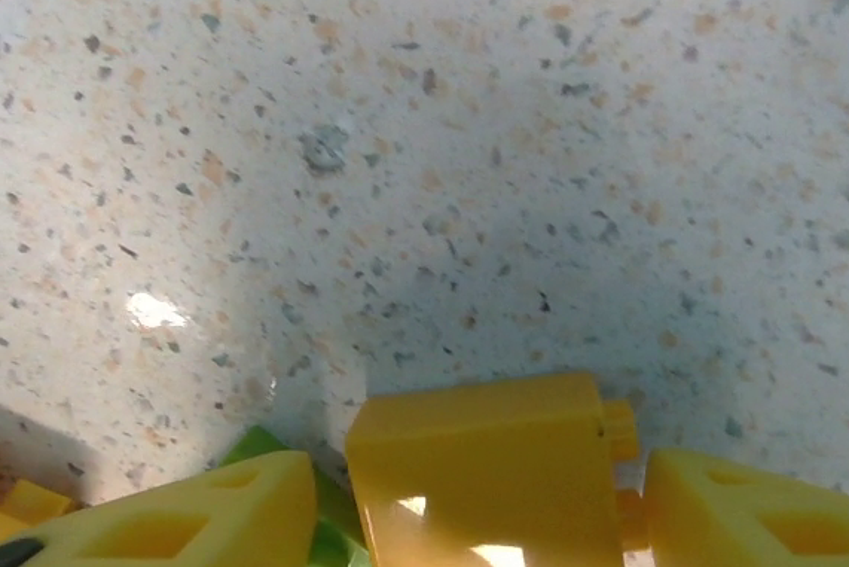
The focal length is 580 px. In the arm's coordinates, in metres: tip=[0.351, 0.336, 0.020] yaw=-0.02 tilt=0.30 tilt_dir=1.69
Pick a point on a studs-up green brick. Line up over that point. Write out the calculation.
Studs-up green brick: at (339, 563)
Going straight down, the gripper lands at: (477, 476)
Error right in the picture ≈ -0.024 m
Error up in the picture ≈ -0.017 m
Picture right, in the arm's axes = (cos(yaw), sin(yaw)) = (cos(-0.02), sin(-0.02)) = (1.000, -0.020)
Picture up, in the arm's axes = (-sin(yaw), cos(yaw)) = (0.020, 1.000)
Move = error right × picture right + error up × picture up = -0.024 × (1.000, -0.020) + (-0.017) × (0.020, 1.000) = (-0.024, -0.017) m
Goal = tip + move = (0.351, 0.336) + (-0.024, -0.017) = (0.327, 0.319) m
Distance to move = √((-0.024)² + (-0.017)²) = 0.029 m
Lined up before moving (within 0.02 m)? 0.029 ≥ 0.02, so no
